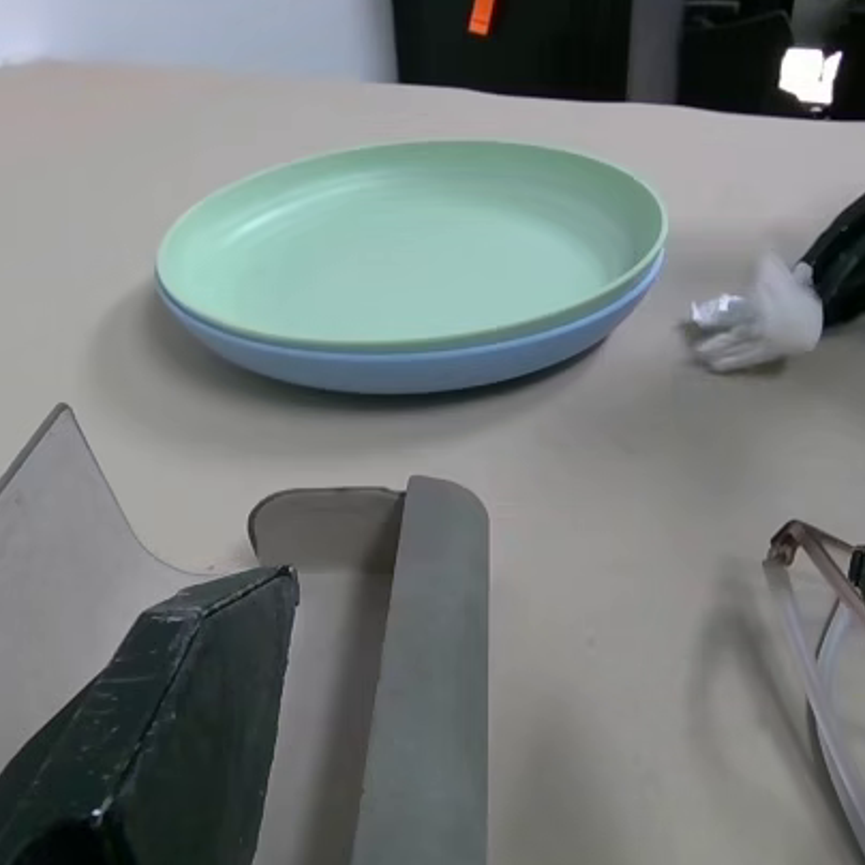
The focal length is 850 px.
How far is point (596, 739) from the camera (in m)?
0.176
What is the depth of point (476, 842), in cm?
12.1
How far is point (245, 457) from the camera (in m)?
0.255
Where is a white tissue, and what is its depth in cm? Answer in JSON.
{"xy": [765, 326], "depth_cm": 28.2}
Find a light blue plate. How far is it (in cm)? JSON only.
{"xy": [499, 360], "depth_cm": 26.3}
